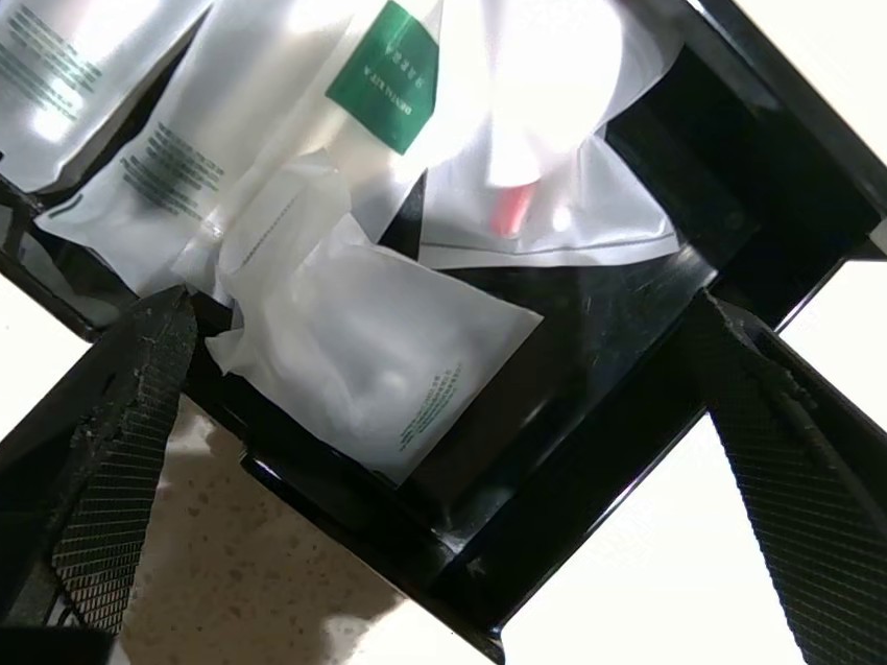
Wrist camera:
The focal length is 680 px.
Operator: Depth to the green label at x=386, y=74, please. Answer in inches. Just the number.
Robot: 7
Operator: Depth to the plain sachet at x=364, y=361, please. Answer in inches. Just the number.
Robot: 7
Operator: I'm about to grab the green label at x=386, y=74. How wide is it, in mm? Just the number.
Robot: 25
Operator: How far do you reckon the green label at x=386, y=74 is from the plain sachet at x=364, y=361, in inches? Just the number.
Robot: 3
